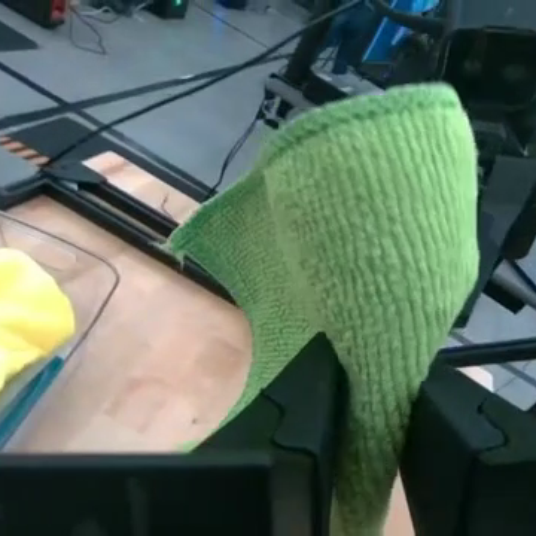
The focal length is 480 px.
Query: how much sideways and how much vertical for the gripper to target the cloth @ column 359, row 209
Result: 0.1 in left / 1.4 in up.
